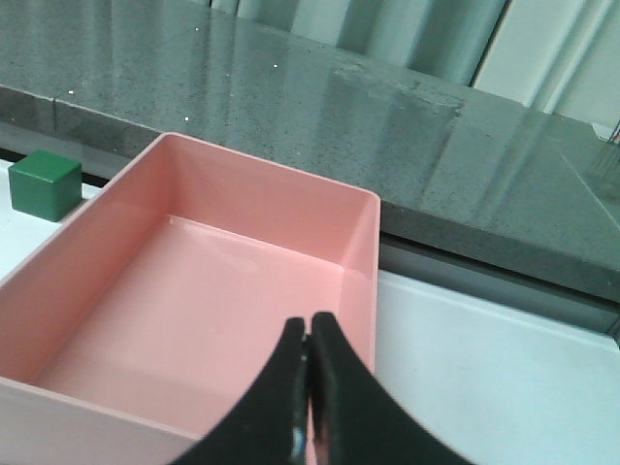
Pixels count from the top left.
Is the spot at pixel x=197, y=133 further away from the camera than the spot at pixel x=155, y=307? Yes.
From this vantage point, how far off is the spot at pixel x=402, y=260? (in millimeters) Digits only. 573
Let me know the depth of the spot at pixel x=306, y=94. (in millimeters) Digits only. 744
How far is the spot at pixel x=364, y=76 from where the picture was taken? (in millimeters) Digits only. 930
How far do you reckon the spot at pixel x=306, y=94 is from the spot at pixel x=197, y=133? (in millimeters) Digits only. 264
Looking at this photo, what's the depth of the spot at pixel x=197, y=271? (in millimeters) Digits only. 488
